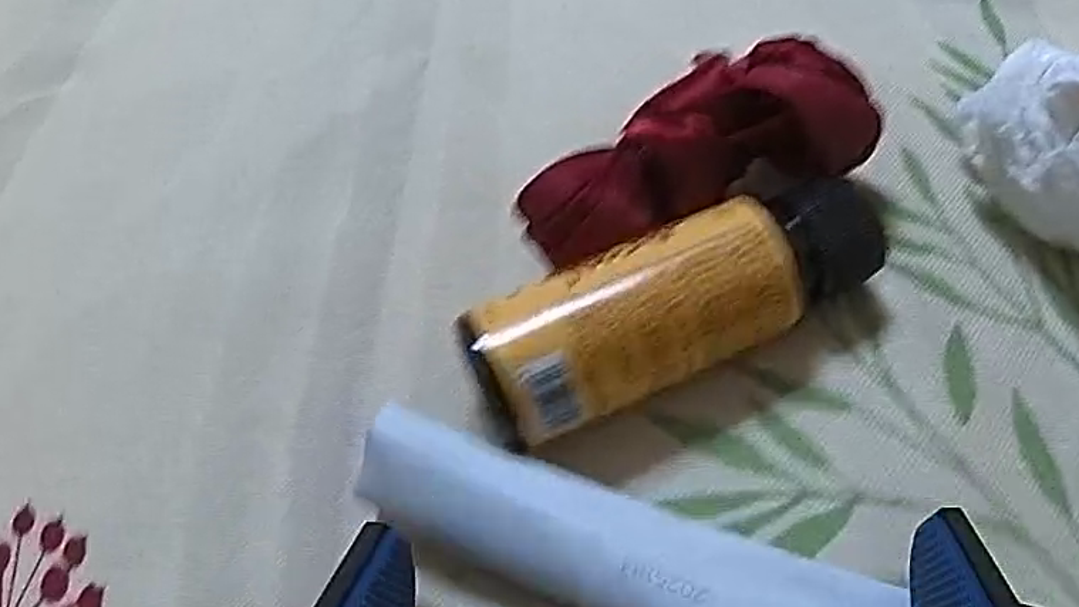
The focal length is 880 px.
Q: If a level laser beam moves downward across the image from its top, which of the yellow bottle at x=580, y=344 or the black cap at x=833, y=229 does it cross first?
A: the black cap
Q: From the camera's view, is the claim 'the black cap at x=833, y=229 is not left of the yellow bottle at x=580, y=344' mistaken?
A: no
